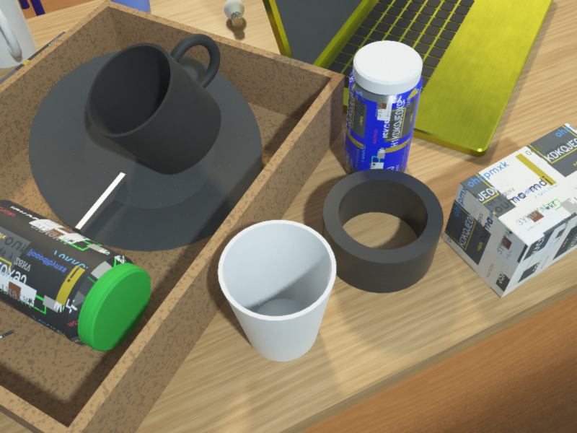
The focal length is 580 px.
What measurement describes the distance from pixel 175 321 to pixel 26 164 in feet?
0.963

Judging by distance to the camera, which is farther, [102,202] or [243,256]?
[102,202]

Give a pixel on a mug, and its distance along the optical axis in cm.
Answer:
(143, 92), 56.0 cm

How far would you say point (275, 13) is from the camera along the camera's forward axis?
0.589 metres

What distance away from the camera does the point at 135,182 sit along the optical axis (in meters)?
0.562

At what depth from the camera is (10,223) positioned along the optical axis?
1.524ft

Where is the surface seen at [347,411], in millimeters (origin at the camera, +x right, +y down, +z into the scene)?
(122, 406, 1206)

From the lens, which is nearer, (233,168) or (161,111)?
(161,111)

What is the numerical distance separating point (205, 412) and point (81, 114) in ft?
1.030

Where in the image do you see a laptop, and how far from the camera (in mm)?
(448, 43), 693 mm

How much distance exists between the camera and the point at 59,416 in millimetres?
445

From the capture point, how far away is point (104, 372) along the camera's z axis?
465 mm

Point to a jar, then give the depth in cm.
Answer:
[68,280], 43.0 cm

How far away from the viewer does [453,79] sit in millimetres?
654

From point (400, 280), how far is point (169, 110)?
240 millimetres

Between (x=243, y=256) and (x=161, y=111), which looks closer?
(x=243, y=256)

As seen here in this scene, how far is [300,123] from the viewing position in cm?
52.9

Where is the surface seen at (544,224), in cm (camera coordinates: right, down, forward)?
(19.6, 0.6, 44.5)

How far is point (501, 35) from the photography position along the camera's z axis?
70.0cm

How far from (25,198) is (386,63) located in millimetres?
374
